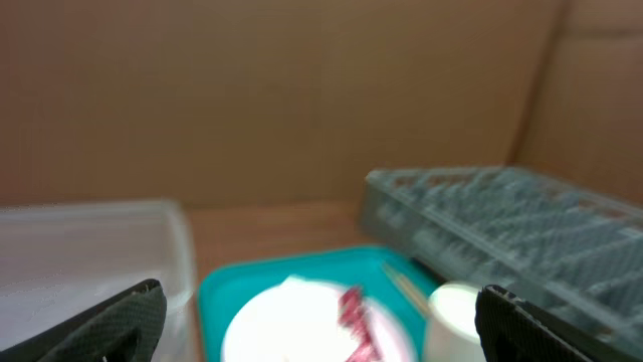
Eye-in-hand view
Should the end effector go left or right so it's aligned with the teal plastic serving tray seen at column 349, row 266?
Answer:
right
